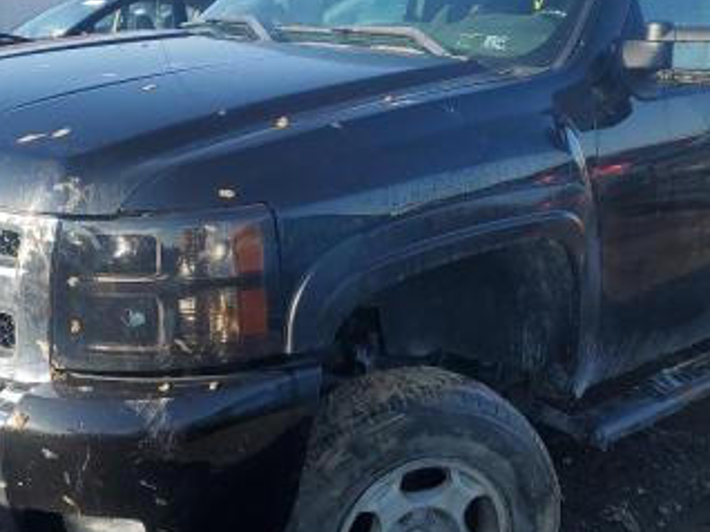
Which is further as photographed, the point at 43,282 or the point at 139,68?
the point at 139,68

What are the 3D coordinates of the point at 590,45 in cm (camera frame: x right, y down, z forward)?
(69, -65, 330)

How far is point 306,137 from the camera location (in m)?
2.66

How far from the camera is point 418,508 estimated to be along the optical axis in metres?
2.95

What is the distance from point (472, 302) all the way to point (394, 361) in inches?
11.1

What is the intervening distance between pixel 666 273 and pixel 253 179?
1.58 metres

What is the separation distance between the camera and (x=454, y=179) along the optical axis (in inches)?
112

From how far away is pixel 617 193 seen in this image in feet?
10.8

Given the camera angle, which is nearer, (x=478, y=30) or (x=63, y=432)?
(x=63, y=432)

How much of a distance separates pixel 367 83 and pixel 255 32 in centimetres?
97

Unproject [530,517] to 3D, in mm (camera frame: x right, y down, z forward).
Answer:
(480, 686, 3114)

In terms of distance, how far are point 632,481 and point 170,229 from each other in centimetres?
241

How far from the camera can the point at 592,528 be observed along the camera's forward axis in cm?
382

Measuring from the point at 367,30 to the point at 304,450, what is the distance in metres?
1.51

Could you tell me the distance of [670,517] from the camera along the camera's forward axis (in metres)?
3.93

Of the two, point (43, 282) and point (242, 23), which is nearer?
point (43, 282)

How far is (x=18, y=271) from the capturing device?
8.22 feet

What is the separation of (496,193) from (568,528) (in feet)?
4.68

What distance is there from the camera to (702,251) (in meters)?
3.62

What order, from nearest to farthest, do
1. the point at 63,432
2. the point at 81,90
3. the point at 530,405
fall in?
the point at 63,432 < the point at 81,90 < the point at 530,405

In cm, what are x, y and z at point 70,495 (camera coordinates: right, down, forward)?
(-60, 48, 248)

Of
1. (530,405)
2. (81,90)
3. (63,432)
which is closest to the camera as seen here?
(63,432)

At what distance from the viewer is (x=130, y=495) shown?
8.12 ft
